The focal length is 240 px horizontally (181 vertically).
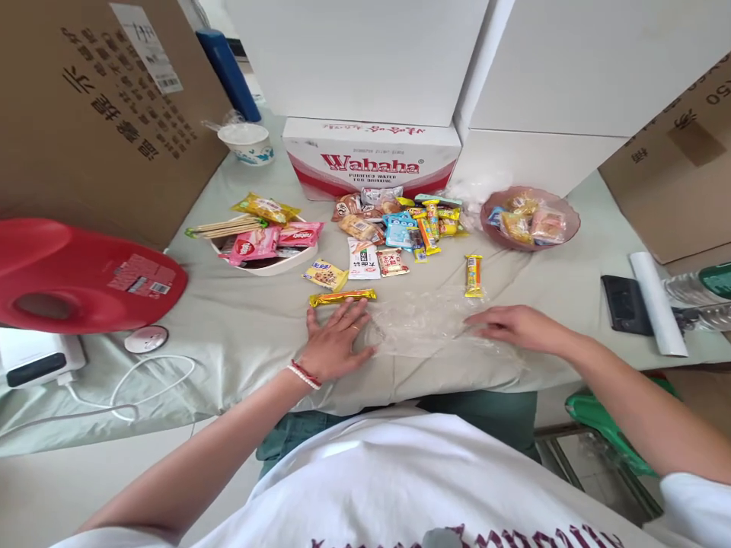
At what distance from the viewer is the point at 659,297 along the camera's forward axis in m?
0.405

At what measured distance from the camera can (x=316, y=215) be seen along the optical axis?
0.597 m

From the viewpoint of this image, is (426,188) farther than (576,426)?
No

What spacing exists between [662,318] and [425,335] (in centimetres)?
48.2

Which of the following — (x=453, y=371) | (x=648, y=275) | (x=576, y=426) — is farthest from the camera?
(x=576, y=426)

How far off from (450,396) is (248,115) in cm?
111.4

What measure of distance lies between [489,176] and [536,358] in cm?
51.6

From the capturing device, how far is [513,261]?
50.1cm

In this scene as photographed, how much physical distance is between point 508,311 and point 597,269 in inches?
15.54

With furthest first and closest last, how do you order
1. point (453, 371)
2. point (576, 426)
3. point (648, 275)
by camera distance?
point (576, 426), point (648, 275), point (453, 371)

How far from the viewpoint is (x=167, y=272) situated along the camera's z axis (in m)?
0.466

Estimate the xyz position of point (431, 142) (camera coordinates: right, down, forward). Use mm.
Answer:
(129, -337, 452)

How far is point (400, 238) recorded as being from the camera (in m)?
0.526

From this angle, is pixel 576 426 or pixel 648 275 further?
pixel 576 426

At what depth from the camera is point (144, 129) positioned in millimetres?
480

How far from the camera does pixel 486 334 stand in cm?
34.7

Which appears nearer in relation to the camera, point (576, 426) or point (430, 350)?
point (430, 350)

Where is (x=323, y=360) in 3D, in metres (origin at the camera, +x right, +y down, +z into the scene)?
(-0.058, 0.167, 0.368)

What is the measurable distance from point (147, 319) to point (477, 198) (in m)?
0.683

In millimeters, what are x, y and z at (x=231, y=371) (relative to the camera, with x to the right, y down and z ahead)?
(-209, 208, 428)

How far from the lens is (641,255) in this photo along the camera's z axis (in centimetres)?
46.6

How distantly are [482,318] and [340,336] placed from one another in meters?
0.225

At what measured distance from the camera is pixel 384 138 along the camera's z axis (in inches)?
18.06
